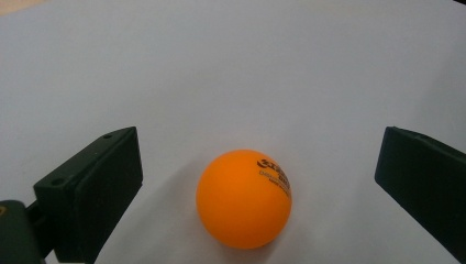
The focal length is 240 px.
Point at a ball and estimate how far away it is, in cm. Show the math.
Pixel: (245, 198)
Edge pixels: (243, 150), (243, 249)
Apparent span = 249 - 150 = 99 px
Physical span ≈ 3.9 cm
Distance from the camera = focal length · physical span / apparent span = 240 · 3.9 / 99 = 9.5 cm
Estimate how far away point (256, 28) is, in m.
0.207
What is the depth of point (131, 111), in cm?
14.6
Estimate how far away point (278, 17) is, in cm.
22.0
